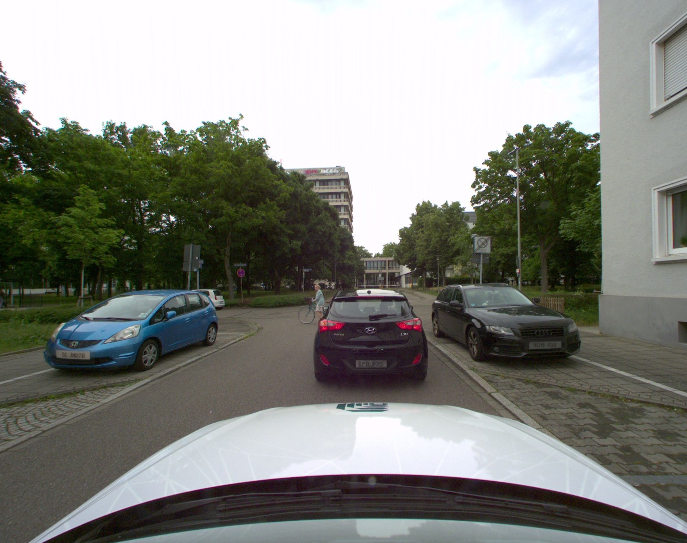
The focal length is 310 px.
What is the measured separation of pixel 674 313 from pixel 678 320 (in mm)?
158

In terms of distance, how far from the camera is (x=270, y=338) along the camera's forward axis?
31.5 ft

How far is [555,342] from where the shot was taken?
5.00 metres

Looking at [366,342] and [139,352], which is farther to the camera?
[139,352]

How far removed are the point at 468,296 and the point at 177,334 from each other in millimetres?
6944

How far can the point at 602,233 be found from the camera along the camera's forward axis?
782cm

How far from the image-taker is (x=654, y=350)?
5.76m

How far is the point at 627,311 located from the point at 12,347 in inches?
568

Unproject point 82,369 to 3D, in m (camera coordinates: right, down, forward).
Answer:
(-4.53, 1.68, 5.61)

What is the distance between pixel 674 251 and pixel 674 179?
4.74ft

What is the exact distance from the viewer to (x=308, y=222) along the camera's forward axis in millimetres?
30972

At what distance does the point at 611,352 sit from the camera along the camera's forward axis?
5.86 metres

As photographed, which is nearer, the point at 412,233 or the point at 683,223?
the point at 683,223

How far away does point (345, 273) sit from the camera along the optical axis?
57799mm

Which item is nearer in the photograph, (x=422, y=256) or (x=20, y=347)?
(x=20, y=347)

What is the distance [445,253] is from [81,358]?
40.4 m

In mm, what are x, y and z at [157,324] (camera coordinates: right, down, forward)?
(-3791, 1068, 6558)

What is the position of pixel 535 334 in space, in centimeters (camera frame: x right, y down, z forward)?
(319, 104, 501)

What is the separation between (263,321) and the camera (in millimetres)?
14690

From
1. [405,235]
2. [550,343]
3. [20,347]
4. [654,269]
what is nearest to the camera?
[550,343]

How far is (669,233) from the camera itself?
631 cm

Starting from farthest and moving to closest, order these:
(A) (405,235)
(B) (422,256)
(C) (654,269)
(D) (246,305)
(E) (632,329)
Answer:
(A) (405,235), (B) (422,256), (D) (246,305), (E) (632,329), (C) (654,269)

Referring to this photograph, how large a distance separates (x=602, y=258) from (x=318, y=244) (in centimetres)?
2361
